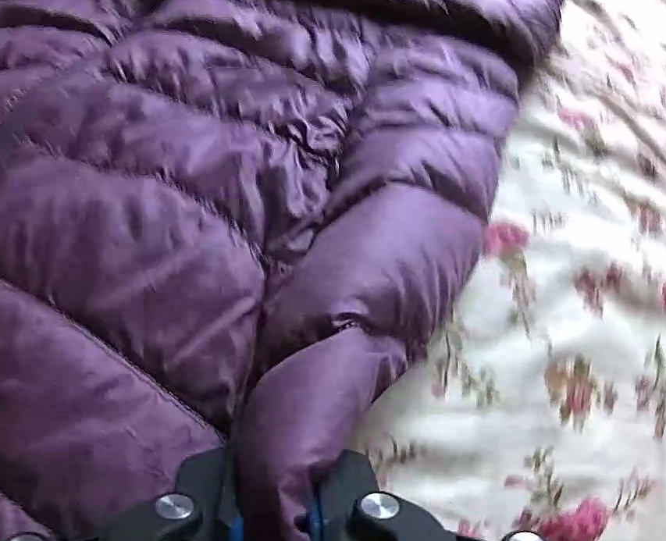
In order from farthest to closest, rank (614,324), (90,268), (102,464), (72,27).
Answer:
(72,27) > (614,324) > (90,268) > (102,464)

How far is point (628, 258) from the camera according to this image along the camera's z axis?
18.7 cm

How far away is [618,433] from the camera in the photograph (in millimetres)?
146

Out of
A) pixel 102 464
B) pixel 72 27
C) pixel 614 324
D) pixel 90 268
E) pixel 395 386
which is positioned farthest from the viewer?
pixel 72 27

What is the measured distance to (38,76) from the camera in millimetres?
173

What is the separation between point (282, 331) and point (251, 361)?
0.01m

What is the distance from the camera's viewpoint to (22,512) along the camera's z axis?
0.297ft

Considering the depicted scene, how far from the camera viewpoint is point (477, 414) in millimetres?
145

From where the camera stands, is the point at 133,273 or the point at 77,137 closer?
the point at 133,273

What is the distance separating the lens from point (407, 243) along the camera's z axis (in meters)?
0.14

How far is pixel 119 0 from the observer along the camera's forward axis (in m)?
0.24

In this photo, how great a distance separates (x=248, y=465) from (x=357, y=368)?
0.113ft

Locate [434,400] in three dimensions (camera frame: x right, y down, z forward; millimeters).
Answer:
(33, 40, 146)

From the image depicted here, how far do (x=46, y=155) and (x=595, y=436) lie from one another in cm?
22.0

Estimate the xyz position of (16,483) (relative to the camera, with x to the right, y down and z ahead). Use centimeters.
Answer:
(-7.7, 5.3, 9.2)

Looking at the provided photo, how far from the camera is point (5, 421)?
97 mm

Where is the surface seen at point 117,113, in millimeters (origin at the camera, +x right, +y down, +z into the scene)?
(-81, -62, 164)

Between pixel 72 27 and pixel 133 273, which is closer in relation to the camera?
pixel 133 273

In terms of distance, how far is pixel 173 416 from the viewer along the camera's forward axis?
110 mm

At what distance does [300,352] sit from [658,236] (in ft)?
0.65

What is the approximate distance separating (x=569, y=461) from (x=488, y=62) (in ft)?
0.60

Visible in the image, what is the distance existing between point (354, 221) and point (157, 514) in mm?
100
